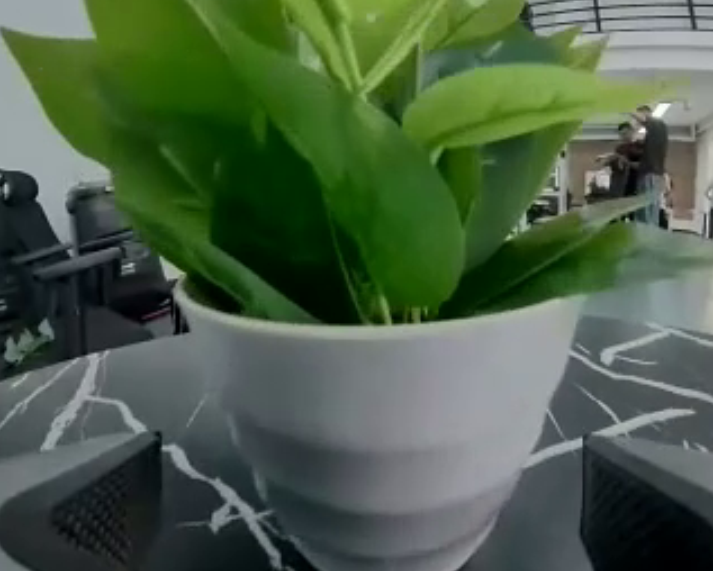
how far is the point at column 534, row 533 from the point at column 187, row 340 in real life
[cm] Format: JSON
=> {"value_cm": 28.2}
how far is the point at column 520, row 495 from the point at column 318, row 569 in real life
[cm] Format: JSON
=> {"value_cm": 8.2}
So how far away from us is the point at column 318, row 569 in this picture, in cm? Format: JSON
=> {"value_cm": 9.4}
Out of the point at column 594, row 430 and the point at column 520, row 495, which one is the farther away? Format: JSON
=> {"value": "point at column 594, row 430"}
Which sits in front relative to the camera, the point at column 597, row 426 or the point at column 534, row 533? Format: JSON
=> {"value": "point at column 534, row 533"}
